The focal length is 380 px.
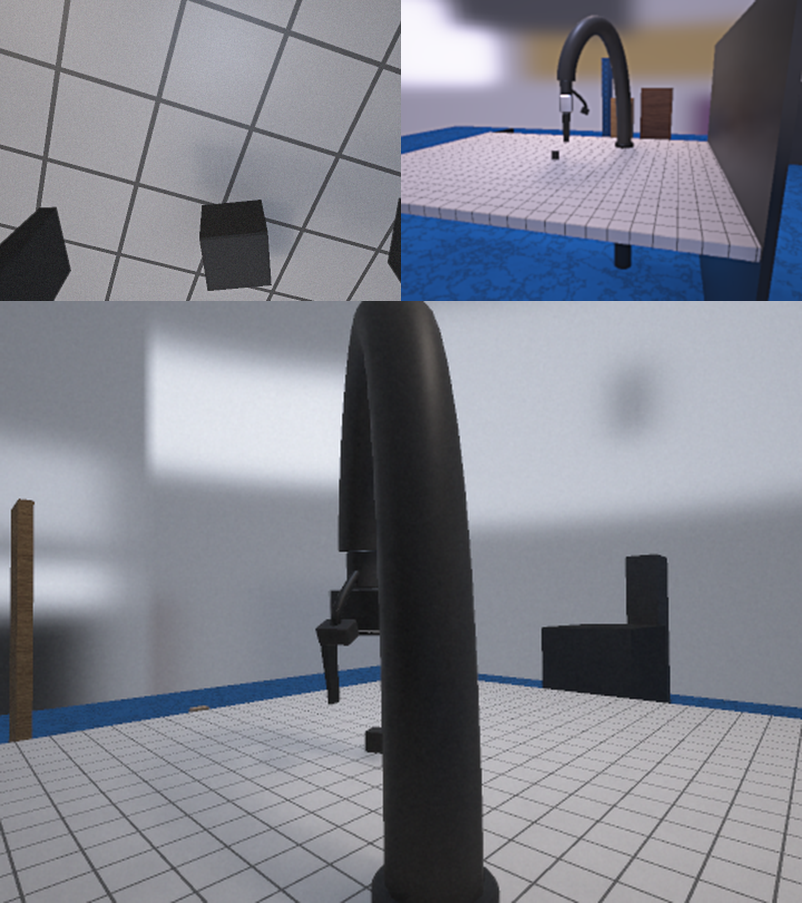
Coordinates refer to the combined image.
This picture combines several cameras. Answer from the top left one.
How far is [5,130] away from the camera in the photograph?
0.613 ft

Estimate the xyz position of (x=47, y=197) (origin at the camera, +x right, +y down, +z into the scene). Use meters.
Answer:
(-0.078, 0.024, 0.200)

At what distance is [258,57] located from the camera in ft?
0.55

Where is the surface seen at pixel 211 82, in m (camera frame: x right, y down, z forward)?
(0.005, -0.030, 0.173)

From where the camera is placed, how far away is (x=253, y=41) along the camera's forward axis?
166mm

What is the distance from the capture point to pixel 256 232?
6.57 inches

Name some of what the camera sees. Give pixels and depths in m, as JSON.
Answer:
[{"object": "cube", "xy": [235, 245], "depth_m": 0.169}]

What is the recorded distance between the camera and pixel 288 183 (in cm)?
19.0

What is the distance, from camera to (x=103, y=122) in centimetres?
18.3

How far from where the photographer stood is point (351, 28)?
0.16 m

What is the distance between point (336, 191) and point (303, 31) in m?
0.08

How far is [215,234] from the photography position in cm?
17.0
